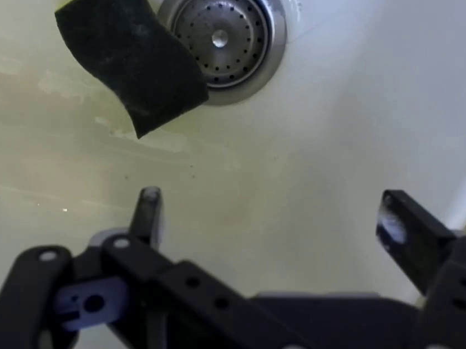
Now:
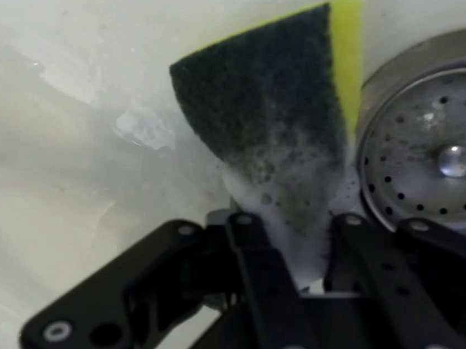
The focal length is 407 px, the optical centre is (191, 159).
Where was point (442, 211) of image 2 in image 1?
[228, 67]
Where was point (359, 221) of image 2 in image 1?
on the gripper
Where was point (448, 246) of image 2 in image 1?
on the gripper
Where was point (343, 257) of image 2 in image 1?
on the gripper
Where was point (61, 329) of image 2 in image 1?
on the gripper
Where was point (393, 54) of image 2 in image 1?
out of view
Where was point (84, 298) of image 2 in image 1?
on the gripper
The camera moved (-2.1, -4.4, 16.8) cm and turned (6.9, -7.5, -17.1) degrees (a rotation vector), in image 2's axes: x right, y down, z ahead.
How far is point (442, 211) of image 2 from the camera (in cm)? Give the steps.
Same point in image 1: (228, 67)
Lens distortion: small
Corrected for the turn = (228, 67) rotated by (-6.9, 7.5, 17.1) degrees = (299, 138)
Disparity in x = 299 - 442 = -143 px
Pixels from centre = 299 - 191 = 108 px
Depth = (focal length * move right - pixels from centre * move ahead) / disparity = (407 * (-2.1) - 108 * 16.8) / (-143) = (-854.7 - 1814.4) / (-143) = -2669.1 / (-143) = 18.7 cm
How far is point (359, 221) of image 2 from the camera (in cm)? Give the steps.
Same point in image 1: it moves with the camera, so can't triangulate
Estimated depth: about 12.7 cm
